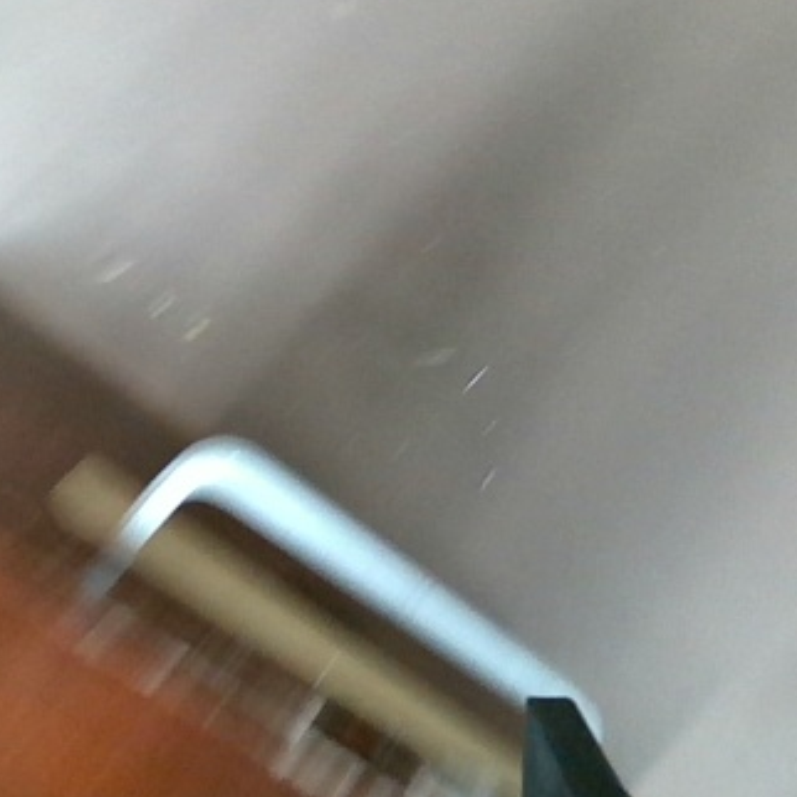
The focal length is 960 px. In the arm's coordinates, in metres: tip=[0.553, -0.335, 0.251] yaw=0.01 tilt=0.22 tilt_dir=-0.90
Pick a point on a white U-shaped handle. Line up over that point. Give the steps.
White U-shaped handle: pixel (325, 548)
Going straight down, the gripper lands at: (217, 502)
Gap right in the picture ≈ 0.029 m
Gap up in the picture ≈ -0.015 m
Picture right, in the arm's axes = (cos(yaw), sin(yaw)) = (cos(0.01), sin(0.01)) = (1.000, 0.010)
Picture up, in the arm's axes = (-sin(yaw), cos(yaw)) = (-0.010, 1.000)
Move = gap right × picture right + gap up × picture up = 0.029 × (1.000, 0.010) + (-0.015) × (-0.010, 1.000) = (0.029, -0.015) m
Target = tip + move = (0.553, -0.335) + (0.029, -0.015) = (0.582, -0.350) m
Length of the move = √(0.029² + (-0.015)²) = 0.033 m
Lined up to begin with (within 0.02 m)? 0.033 ≥ 0.02, so no
